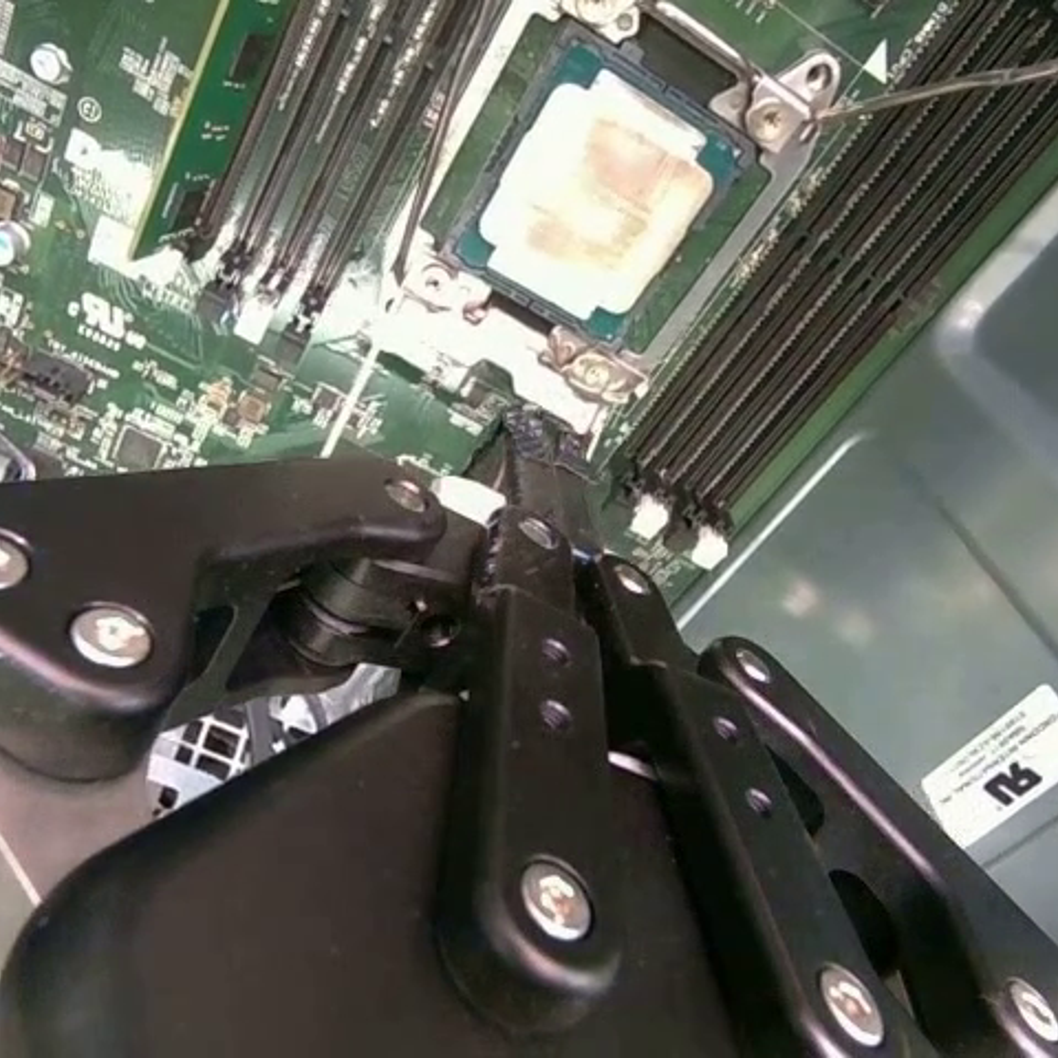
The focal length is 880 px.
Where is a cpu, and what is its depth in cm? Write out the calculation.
Position in the image: (616, 188)
Opposite edges: (534, 311), (671, 88)
Size in the image = √((671 - 534)² + (311 - 88)²) = 262 px
Actual size ≈ 5.7 cm
Depth = focal length × actual size / size in the image = 880 × 5.7 / 262 = 19.1 cm
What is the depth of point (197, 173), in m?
0.19
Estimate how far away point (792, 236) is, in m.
0.21
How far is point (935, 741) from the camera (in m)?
0.17
